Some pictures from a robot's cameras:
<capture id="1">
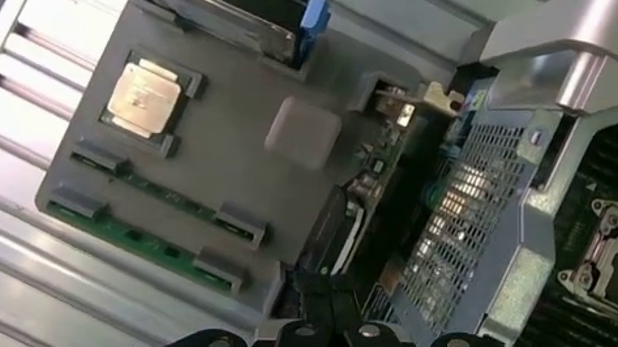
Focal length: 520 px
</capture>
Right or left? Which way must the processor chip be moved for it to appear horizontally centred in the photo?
Right
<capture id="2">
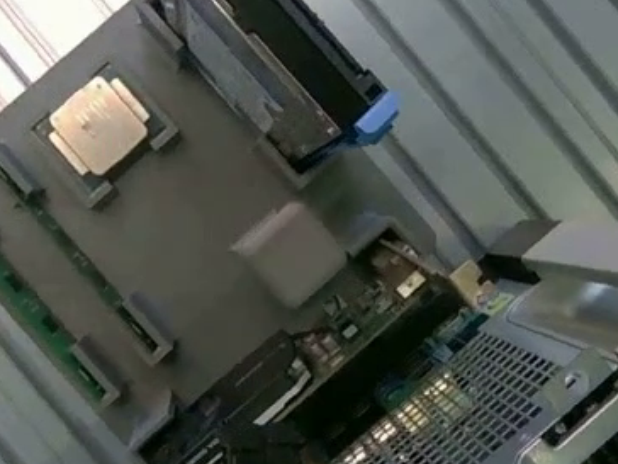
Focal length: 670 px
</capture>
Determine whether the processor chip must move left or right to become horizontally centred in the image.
Right
